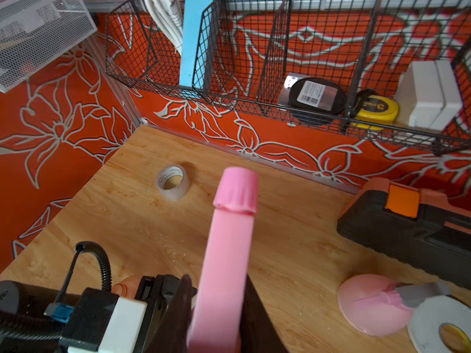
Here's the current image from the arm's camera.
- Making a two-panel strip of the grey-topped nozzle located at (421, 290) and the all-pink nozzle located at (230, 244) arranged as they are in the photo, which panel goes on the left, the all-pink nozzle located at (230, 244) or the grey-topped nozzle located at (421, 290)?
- The all-pink nozzle.
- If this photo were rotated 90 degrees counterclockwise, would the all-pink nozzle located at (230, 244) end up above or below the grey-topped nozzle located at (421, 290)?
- Below.
